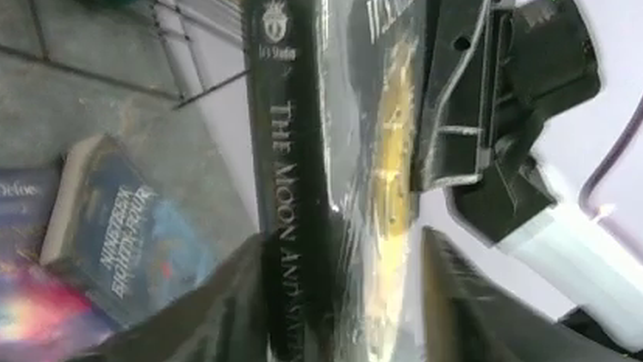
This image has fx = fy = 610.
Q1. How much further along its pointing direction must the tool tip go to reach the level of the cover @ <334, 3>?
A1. roughly 1.2 centimeters

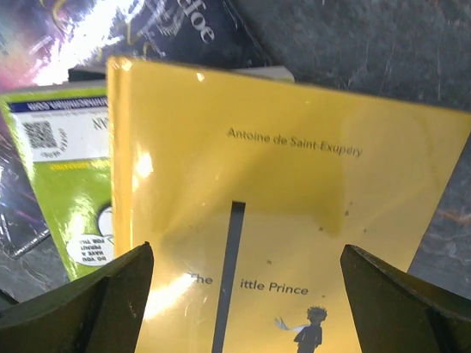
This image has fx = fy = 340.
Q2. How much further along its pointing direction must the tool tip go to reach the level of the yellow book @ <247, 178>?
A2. roughly 2.3 centimeters

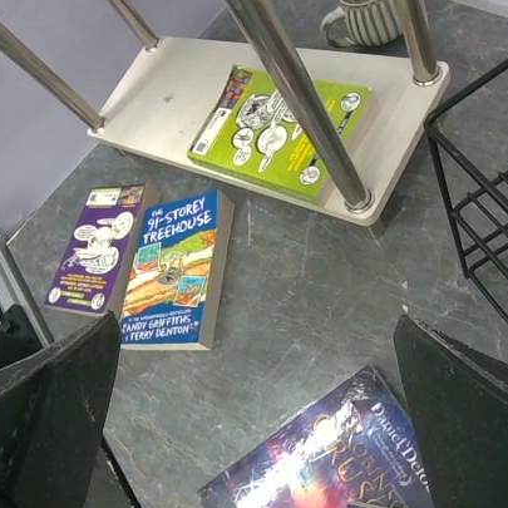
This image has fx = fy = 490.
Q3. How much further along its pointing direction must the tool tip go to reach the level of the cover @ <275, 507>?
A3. roughly 3.9 centimeters

